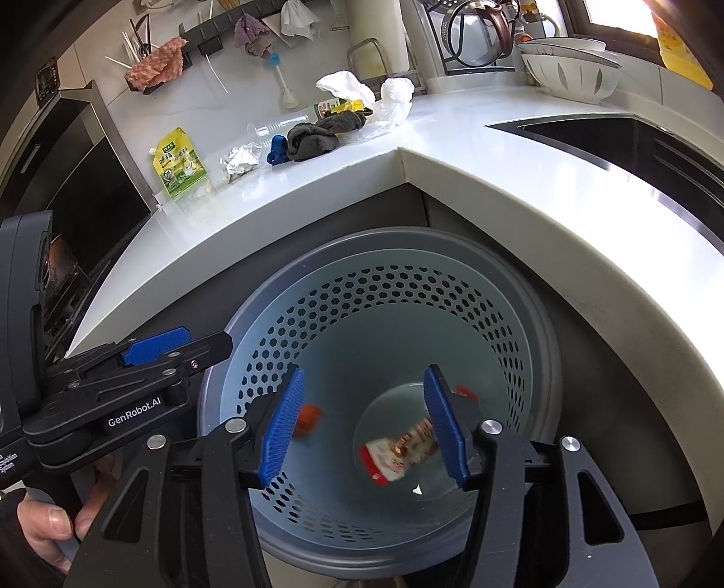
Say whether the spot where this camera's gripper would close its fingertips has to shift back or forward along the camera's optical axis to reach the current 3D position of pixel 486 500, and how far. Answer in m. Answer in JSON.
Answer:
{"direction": "back", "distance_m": 0.082}

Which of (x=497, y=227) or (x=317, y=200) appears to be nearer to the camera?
(x=497, y=227)

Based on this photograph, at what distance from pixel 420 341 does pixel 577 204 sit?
245 millimetres

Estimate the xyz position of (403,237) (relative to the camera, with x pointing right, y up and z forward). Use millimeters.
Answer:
(35, 62, 235)

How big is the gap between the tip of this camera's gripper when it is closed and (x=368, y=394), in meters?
0.283

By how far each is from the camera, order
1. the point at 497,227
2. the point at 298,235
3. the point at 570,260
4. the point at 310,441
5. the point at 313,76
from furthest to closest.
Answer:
1. the point at 313,76
2. the point at 310,441
3. the point at 298,235
4. the point at 497,227
5. the point at 570,260

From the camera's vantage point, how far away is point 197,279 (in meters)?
0.233

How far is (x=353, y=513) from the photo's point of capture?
0.224m

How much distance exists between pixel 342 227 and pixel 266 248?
0.247 feet

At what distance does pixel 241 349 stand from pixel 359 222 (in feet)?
0.544

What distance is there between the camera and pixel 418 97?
17.95 inches

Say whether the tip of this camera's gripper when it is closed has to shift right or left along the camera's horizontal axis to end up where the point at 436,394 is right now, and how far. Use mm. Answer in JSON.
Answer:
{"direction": "right", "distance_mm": 26}

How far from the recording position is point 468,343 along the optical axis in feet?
0.878

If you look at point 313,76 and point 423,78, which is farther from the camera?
point 313,76

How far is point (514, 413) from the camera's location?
6.60 inches

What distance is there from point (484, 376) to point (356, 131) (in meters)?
0.293

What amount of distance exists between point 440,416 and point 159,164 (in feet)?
2.800

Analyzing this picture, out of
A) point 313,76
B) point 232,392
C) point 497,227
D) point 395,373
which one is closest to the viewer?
point 497,227

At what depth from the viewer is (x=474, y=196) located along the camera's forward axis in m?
0.154

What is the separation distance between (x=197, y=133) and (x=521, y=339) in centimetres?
83.7

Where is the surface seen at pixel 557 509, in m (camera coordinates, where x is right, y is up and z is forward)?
(0.049, -0.051, 0.043)

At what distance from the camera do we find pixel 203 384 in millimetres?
200

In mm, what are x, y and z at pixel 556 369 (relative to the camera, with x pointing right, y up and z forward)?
(102, -32, 119)

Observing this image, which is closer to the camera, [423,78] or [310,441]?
[310,441]

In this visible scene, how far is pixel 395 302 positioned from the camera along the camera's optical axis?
30.0cm

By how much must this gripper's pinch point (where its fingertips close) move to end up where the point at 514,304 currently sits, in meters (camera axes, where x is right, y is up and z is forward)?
(0.099, 0.039, 0.037)

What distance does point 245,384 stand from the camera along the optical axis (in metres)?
0.241
